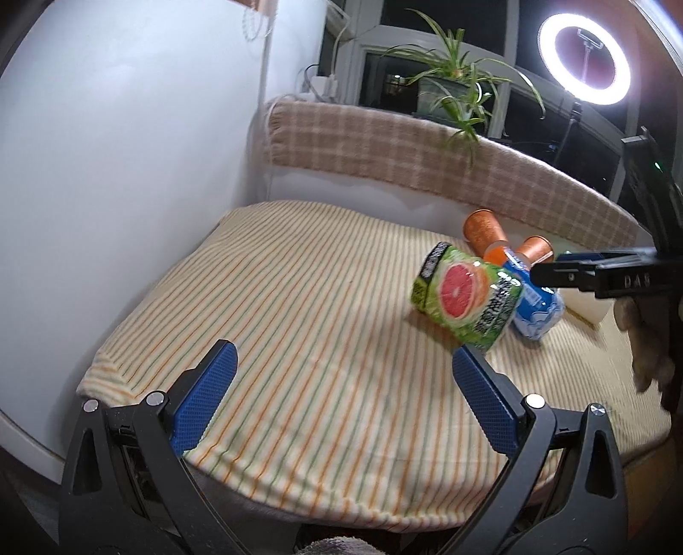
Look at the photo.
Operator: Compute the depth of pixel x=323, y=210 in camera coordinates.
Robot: 47.8 centimetres
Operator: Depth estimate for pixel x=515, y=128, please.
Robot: 93.6 centimetres
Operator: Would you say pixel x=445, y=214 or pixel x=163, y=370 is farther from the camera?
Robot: Pixel x=445, y=214
